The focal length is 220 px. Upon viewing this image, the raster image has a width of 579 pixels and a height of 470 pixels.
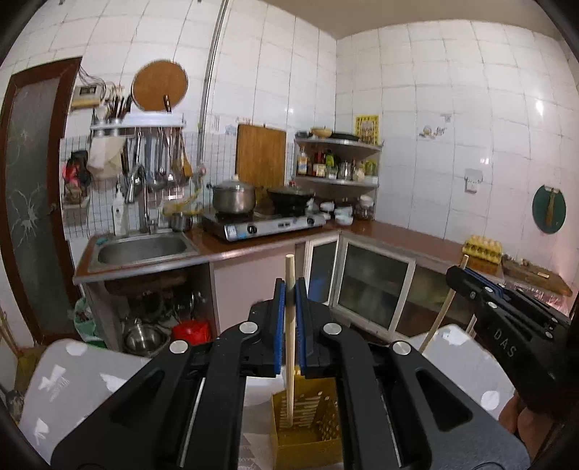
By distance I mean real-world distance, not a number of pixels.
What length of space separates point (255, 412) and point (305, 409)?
10.5 centimetres

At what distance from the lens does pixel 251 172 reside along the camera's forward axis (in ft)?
5.153

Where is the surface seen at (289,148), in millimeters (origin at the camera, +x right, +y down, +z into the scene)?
(1, -681, 1765)

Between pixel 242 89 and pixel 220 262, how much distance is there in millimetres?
1227

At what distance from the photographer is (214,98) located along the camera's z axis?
125.2 cm

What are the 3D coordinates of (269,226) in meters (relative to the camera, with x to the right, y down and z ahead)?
(-0.105, -0.021, 1.172)

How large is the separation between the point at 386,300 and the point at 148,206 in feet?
5.197

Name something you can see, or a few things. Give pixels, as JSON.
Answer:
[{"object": "yellow perforated holder", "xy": [308, 423]}, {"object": "grey table", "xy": [72, 379]}, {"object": "wooden chopstick", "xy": [289, 325]}]

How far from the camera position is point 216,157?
1.387 metres

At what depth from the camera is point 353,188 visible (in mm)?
1948

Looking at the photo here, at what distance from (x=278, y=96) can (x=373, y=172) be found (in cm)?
101.6

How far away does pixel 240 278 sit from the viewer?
1.087 meters

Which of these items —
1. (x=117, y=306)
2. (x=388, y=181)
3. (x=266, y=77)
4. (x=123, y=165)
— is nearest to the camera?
(x=123, y=165)

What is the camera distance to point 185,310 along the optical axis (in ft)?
4.022

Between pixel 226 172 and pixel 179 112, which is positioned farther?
pixel 226 172

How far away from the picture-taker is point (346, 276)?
1.535m

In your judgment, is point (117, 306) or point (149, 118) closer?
point (149, 118)

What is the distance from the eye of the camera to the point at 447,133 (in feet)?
4.150
